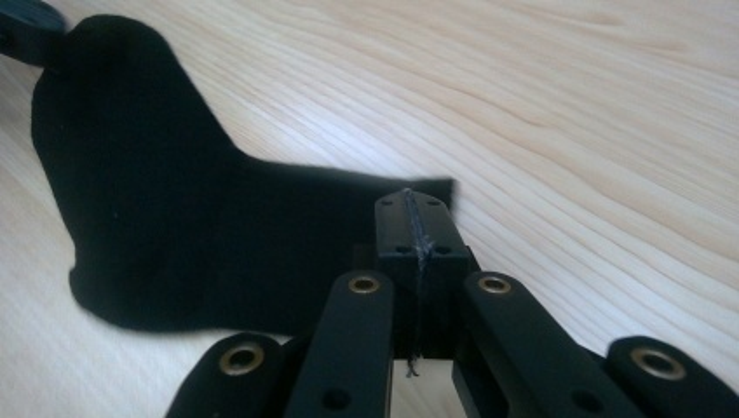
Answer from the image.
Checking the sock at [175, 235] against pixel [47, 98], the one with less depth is the sock at [175, 235].
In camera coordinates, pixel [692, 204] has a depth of 17 cm.
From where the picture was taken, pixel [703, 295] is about 15 cm away.
